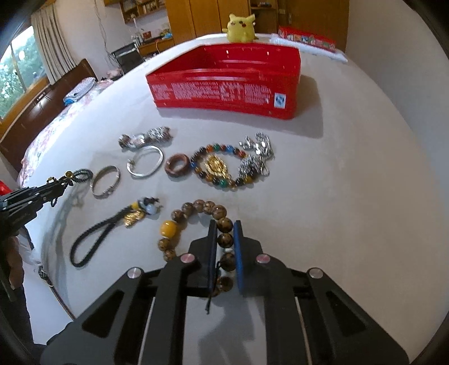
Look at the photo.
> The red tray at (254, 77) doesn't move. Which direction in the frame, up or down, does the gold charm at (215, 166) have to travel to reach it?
Up.
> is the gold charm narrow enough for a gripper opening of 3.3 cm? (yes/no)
Yes.
